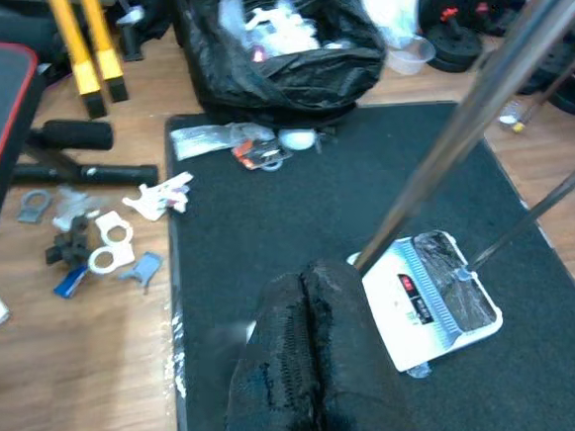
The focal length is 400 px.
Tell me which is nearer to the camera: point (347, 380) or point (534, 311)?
point (347, 380)

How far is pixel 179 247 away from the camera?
2.699ft

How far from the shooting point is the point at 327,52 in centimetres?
92.6

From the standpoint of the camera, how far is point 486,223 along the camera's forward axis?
0.95 meters

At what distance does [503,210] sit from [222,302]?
27.90 inches

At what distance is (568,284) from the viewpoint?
894mm

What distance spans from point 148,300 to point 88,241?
7.35 inches

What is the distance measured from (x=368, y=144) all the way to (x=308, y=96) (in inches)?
8.65

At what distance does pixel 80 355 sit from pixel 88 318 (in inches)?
2.58

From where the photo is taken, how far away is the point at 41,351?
2.263 feet

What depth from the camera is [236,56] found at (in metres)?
0.83

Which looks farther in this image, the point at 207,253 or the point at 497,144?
the point at 497,144

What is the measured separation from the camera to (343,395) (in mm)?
61

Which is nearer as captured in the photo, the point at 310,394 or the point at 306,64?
the point at 310,394

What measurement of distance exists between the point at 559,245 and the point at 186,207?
0.87 meters

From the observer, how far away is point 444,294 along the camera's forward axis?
0.77 meters

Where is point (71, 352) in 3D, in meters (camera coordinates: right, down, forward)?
(-0.379, 0.241, 0.694)

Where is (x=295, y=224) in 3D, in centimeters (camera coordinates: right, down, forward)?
(1.6, 2.0, 88.7)

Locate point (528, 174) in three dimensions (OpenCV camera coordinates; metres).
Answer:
(0.635, -0.108, 1.066)

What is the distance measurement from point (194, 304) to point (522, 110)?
3.591ft

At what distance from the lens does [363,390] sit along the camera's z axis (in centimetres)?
6.1

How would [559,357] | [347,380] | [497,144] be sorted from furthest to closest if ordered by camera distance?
[497,144]
[559,357]
[347,380]

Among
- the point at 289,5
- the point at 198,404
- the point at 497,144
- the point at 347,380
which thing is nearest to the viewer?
the point at 347,380
